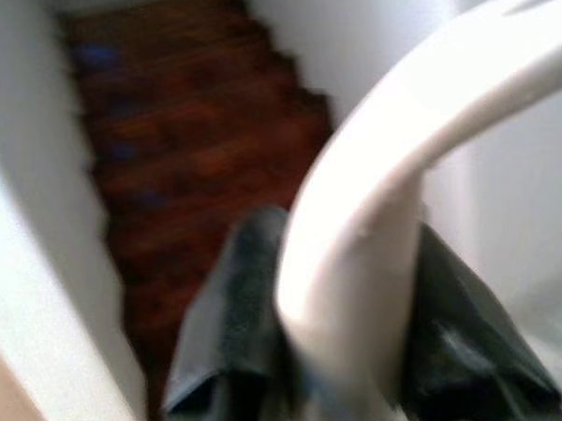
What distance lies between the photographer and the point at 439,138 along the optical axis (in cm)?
6.7

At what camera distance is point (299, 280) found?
0.056 meters

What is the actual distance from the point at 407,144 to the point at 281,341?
0.040 metres

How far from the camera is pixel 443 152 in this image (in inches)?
2.74

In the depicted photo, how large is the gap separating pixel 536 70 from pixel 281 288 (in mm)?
54

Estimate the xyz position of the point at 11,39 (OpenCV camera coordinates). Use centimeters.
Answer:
(-64.4, -40.9, 89.7)

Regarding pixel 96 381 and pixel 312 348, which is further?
pixel 96 381

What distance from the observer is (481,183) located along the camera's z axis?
89.0 centimetres

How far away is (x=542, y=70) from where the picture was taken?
6.2 cm

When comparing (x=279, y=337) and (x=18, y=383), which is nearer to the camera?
(x=279, y=337)

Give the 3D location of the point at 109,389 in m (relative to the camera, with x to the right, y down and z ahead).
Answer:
(-0.344, 0.360, 0.753)

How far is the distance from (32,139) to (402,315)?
97.4 cm

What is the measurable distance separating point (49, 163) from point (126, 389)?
54.1cm

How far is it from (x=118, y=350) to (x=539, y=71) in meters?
0.960

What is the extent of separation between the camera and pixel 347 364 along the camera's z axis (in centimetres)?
5.9

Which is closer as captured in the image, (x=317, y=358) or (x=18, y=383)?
(x=317, y=358)

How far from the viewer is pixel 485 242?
0.943m

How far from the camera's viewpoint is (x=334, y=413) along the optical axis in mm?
61

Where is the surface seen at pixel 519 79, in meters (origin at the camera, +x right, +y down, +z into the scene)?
(0.039, -0.022, 0.062)

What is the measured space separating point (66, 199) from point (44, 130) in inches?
6.97

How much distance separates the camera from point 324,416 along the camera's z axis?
6.1 centimetres
